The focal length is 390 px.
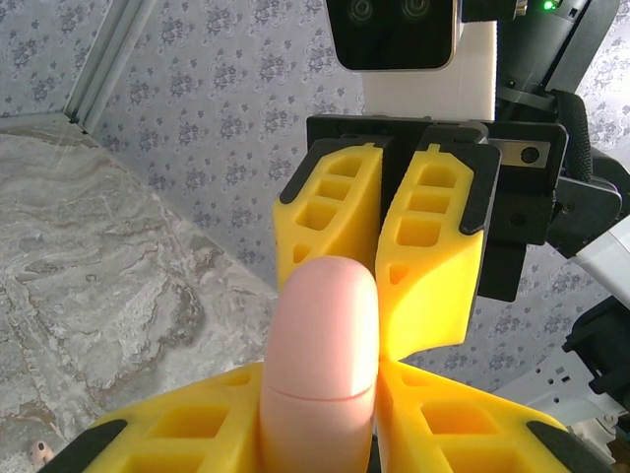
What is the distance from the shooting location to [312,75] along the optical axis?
62.6cm

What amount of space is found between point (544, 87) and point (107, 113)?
0.76 metres

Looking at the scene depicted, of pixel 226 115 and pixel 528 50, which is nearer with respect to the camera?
pixel 528 50

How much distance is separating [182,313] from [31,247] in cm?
20.0

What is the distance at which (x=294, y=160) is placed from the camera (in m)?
0.68

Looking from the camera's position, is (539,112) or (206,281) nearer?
(539,112)

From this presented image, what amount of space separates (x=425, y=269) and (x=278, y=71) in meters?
0.62

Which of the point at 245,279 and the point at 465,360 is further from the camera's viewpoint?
the point at 465,360

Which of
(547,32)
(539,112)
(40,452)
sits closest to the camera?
(547,32)

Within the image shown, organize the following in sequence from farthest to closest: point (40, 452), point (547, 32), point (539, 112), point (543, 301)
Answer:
point (543, 301) → point (40, 452) → point (539, 112) → point (547, 32)

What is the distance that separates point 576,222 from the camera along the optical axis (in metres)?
0.20

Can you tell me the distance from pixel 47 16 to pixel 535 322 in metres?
0.92

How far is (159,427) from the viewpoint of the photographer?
0.06 meters

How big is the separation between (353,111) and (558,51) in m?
0.47

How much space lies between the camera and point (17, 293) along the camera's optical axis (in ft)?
1.36

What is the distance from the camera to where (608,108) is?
1.852 ft

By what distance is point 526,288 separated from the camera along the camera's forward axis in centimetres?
67.9

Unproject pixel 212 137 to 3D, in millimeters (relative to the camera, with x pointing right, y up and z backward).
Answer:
(-184, 181, -703)

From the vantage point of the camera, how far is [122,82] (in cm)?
70.4

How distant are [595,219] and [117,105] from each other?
30.39 inches

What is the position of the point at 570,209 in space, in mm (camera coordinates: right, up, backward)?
(131, 14, -194)

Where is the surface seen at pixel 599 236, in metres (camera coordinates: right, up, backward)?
(0.169, 0.000, -0.225)

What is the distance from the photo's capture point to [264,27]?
61.4cm
